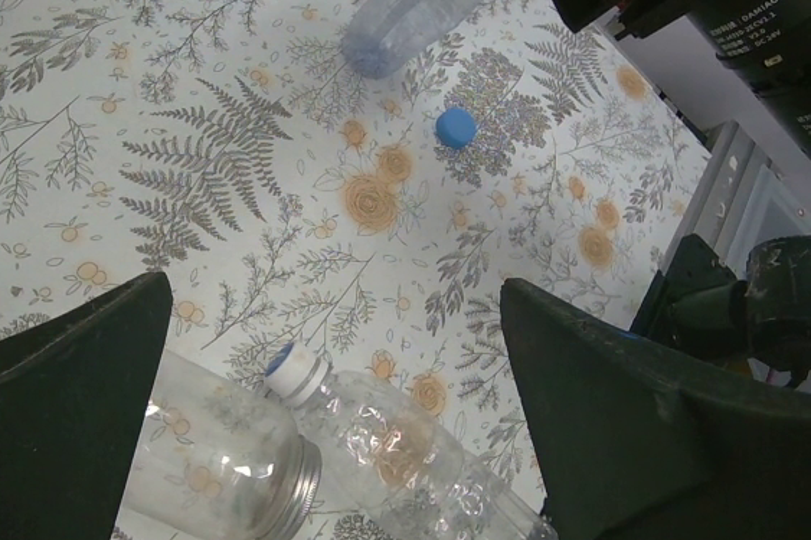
**Assess: does a 0.02 m forward motion of the gripper leave the fingertips short of the bottle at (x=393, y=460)? Reply YES or NO.**
YES

**As pictured, is the bottle to the right or the left of the gripper fingers?**
Right

**Keeping the gripper still, would the cap at (x=457, y=128) need to go left to be in line with it? Reply YES or NO.**
YES

**For reaching the cap at (x=457, y=128), does the bottle go up or down in the picture?**
Up

